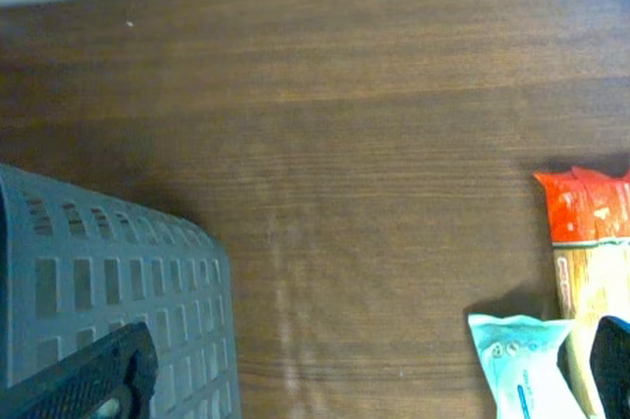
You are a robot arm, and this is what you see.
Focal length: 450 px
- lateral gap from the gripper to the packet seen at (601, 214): 17.8 centimetres right
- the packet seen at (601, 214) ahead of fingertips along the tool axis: 23.6 centimetres
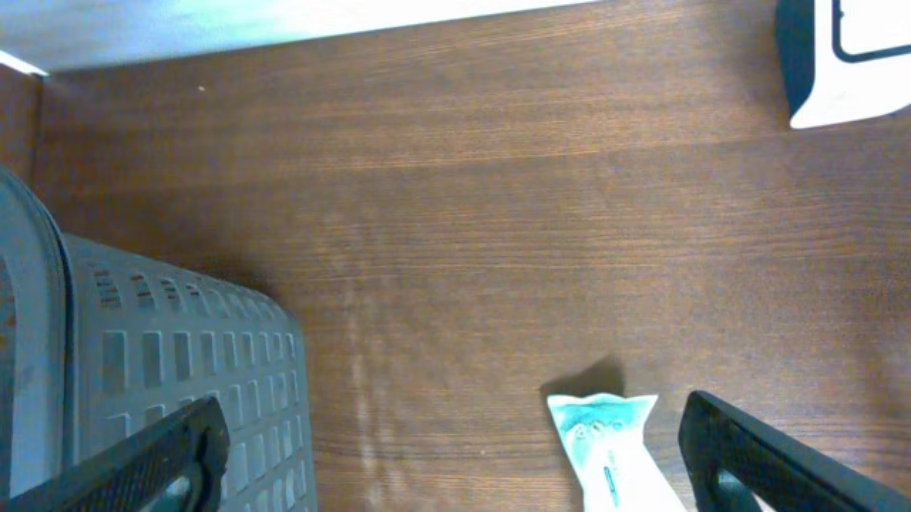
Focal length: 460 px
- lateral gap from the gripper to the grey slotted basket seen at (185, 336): 15.6 centimetres left
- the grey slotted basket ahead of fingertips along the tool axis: 14.6 centimetres
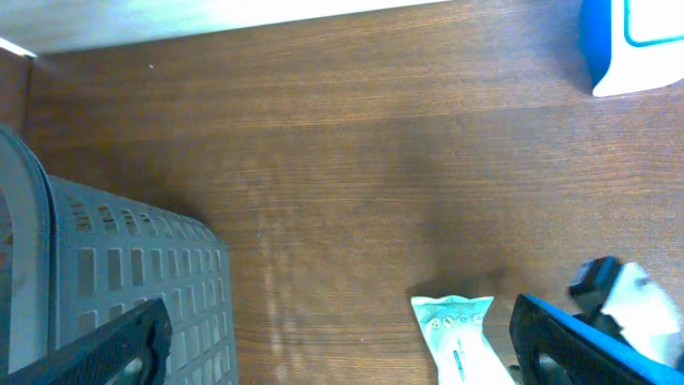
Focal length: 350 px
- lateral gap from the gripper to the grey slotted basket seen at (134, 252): 15.6 centimetres left
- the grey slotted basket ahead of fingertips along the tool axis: 14.1 centimetres
